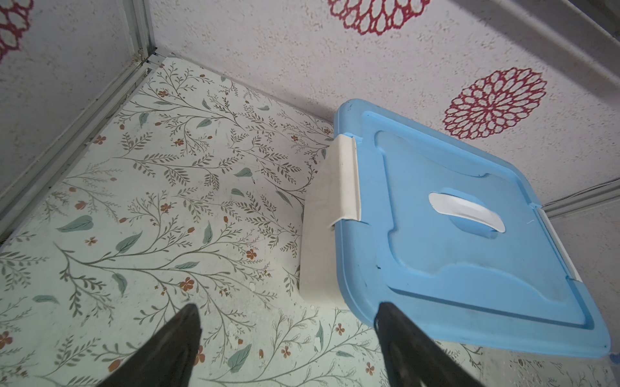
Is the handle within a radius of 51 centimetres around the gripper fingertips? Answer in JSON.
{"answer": true}
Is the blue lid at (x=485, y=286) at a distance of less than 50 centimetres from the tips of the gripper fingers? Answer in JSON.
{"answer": true}
